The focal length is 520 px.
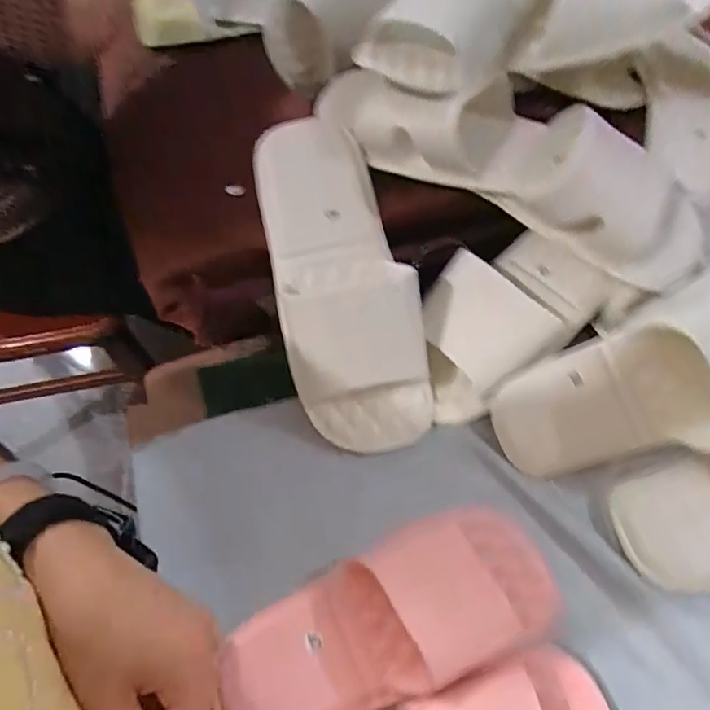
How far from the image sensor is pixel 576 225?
39.8 centimetres

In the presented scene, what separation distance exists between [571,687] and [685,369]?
0.23 metres

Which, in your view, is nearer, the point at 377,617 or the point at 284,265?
the point at 377,617

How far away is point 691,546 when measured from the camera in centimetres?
37.0

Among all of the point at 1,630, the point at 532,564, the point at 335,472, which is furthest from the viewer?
the point at 335,472

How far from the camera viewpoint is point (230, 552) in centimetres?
47.9

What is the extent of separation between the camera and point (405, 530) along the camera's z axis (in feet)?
1.19

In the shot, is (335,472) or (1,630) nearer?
(1,630)

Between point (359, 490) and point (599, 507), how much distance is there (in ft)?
0.66

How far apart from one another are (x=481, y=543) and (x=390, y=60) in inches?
14.77

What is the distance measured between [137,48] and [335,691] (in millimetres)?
647

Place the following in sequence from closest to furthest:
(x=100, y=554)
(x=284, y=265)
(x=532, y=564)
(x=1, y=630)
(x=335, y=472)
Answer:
(x=1, y=630) < (x=100, y=554) < (x=532, y=564) < (x=284, y=265) < (x=335, y=472)

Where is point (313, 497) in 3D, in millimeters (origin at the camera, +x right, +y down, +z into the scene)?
(-39, 133, 481)

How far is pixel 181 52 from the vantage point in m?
0.57

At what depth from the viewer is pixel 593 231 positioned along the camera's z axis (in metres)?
0.40

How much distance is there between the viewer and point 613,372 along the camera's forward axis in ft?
1.28

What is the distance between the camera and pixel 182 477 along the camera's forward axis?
0.46 metres

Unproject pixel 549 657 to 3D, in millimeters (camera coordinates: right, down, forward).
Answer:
(124, 193, 331)

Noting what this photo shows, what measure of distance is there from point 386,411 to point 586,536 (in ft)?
0.57

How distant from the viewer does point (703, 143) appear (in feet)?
1.50

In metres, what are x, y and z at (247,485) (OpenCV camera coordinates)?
(-0.097, 0.118, 0.470)

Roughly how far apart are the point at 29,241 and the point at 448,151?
24.08 inches

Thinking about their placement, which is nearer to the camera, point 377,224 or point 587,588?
point 587,588
